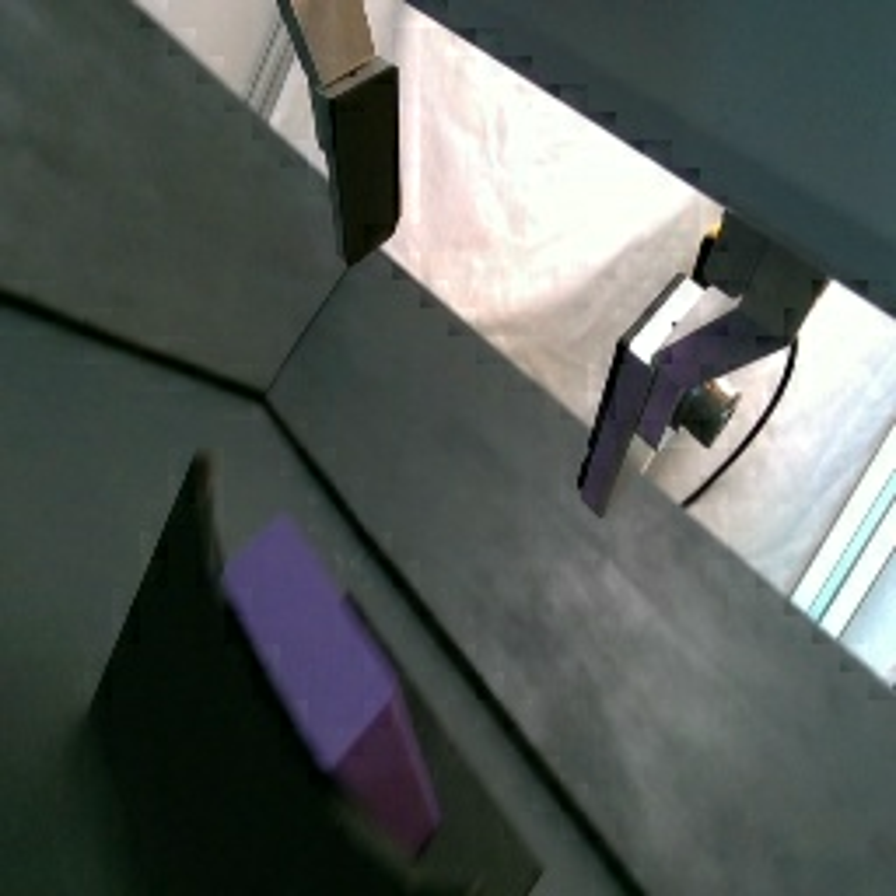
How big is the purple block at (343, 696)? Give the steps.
Physical span ≈ 10.3 cm
Edge pixels: (249, 546), (429, 834)
Span in pixels = sqrt((429 - 249)^2 + (834 - 546)^2) = 340 px
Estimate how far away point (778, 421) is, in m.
0.487
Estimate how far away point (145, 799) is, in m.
0.158
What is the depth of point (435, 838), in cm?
20.1
